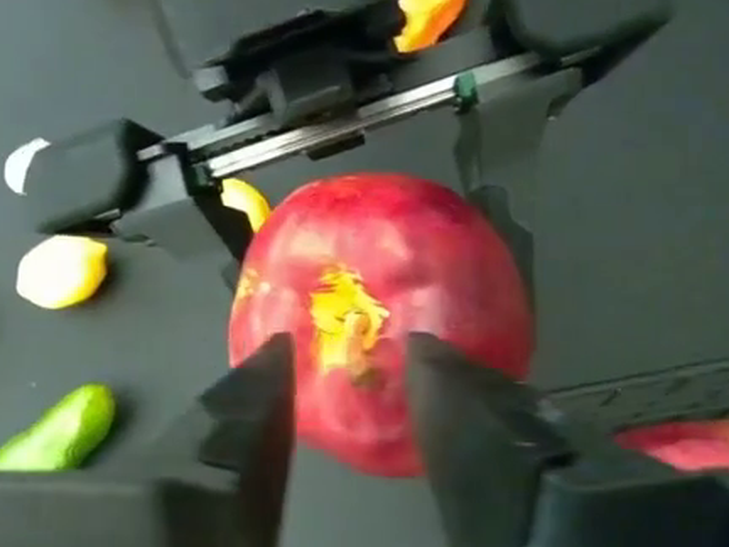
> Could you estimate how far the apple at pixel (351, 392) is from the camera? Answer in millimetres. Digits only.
123
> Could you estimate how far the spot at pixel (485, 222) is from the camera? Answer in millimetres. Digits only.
152
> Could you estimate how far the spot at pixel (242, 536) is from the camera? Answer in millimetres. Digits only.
63
